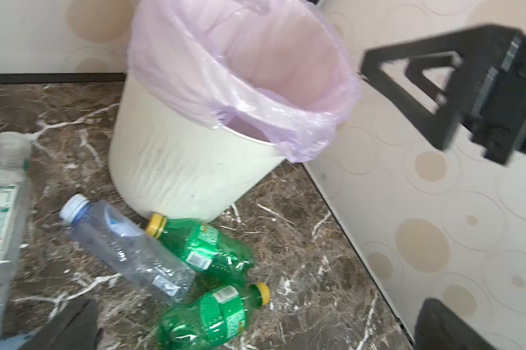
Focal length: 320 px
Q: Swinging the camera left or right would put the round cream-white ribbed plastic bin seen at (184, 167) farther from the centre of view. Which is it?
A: Right.
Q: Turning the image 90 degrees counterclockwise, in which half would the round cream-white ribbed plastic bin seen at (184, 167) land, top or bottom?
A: Bottom.
